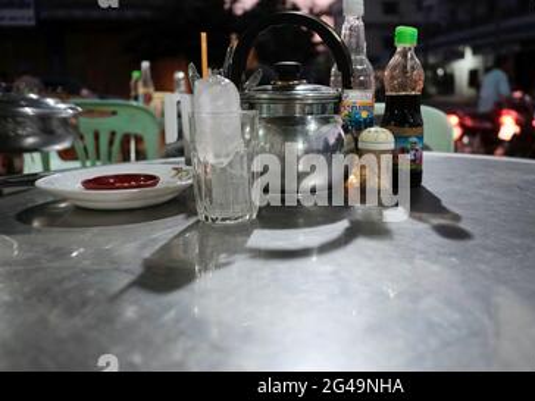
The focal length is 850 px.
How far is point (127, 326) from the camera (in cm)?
70.2
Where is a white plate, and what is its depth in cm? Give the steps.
Pixel: (122, 196)
Edges: (37, 187), (191, 182)
Apparent size = √((191 − 37)² + (187 − 182)²) = 154 px
True size ≈ 18.3 cm
Distance from the camera = focal length × true size ÷ apparent size = 850 × 18.3 ÷ 154 = 101.0 cm
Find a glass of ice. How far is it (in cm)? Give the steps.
Pixel: (224, 165)
Edges: (224, 113), (225, 224)
Apparent size = √((225 − 224)² + (224 − 113)²) = 111 px
True size ≈ 12.4 cm
Distance from the camera = focal length × true size ÷ apparent size = 850 × 12.4 ÷ 111 = 95.0 cm
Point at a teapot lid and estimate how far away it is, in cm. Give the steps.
Pixel: (293, 88)
Edges: (246, 93), (340, 91)
Apparent size = √((340 − 246)² + (93 − 91)²) = 94 px
True size ≈ 11.3 cm
Distance from the camera = focal length × true size ÷ apparent size = 850 × 11.3 ÷ 94 = 102.2 cm
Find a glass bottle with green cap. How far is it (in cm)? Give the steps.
Pixel: (406, 103)
Edges: (401, 27), (413, 187)
Apparent size = √((413 − 401)² + (187 − 27)²) = 160 px
True size ≈ 21.2 cm
Distance from the camera = focal length × true size ÷ apparent size = 850 × 21.2 ÷ 160 = 112.6 cm
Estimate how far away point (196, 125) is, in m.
0.941
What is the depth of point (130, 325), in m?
0.704
